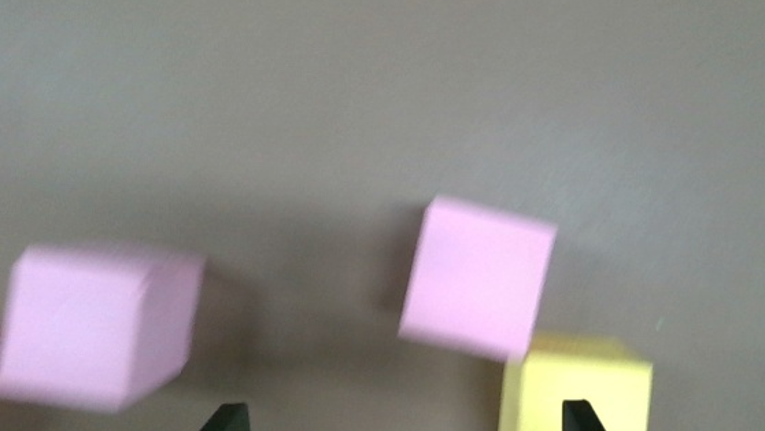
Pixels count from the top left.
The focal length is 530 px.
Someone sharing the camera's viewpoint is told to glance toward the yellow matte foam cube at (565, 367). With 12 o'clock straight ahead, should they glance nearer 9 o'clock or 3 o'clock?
3 o'clock

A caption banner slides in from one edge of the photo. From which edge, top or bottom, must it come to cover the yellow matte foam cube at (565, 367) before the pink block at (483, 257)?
bottom

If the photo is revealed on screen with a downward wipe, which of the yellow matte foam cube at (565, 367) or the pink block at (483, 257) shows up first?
the pink block

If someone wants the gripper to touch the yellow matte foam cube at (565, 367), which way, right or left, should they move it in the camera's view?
right

